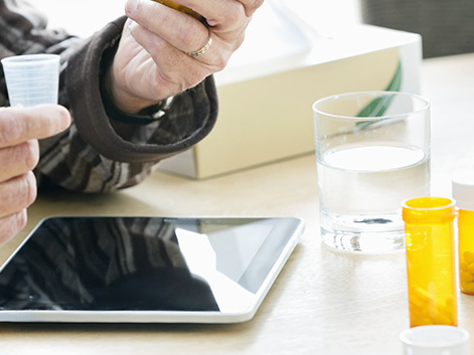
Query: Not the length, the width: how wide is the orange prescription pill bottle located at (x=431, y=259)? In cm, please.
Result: 2.7 centimeters
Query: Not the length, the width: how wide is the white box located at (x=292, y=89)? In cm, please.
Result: 12.2 centimeters
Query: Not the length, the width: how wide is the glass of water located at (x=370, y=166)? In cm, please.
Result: 7.7 centimeters
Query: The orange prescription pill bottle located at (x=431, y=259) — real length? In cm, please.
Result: 7.4 centimeters
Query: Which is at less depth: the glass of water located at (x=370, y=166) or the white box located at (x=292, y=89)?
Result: The glass of water
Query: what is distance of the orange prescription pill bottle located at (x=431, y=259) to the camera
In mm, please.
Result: 782 millimeters
